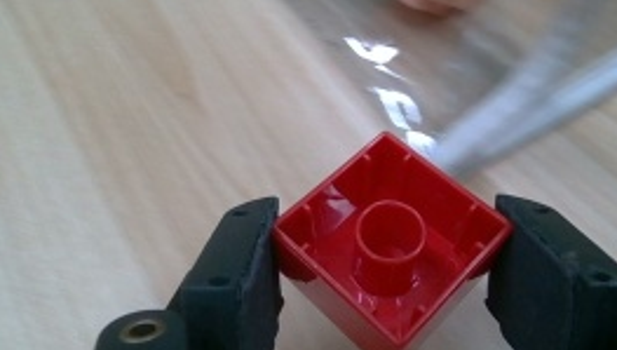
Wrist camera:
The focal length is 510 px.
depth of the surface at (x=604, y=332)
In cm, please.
Around 6.5 cm

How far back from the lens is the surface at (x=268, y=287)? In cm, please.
Around 8.4 cm

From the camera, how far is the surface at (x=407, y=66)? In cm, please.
Around 18.1 cm

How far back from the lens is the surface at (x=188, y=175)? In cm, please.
Around 15.9 cm

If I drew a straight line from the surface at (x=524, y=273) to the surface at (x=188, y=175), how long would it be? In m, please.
Around 0.108 m

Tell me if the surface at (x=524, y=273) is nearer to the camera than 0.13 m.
Yes

